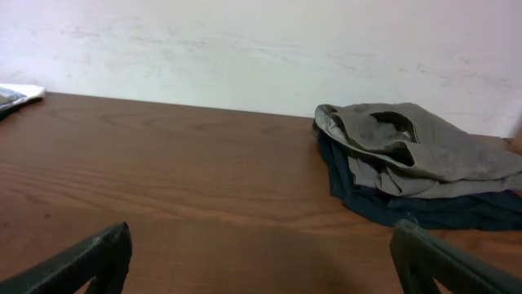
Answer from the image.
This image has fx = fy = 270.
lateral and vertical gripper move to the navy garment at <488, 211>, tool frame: Right by 0.303m; down by 0.152m
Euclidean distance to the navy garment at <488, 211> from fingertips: 0.398m
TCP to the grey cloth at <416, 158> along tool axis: 0.204m
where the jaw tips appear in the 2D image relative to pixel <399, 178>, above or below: Below
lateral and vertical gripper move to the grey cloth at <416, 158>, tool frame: Right by 0.184m; down by 0.071m
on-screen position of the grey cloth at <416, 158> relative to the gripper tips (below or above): Above
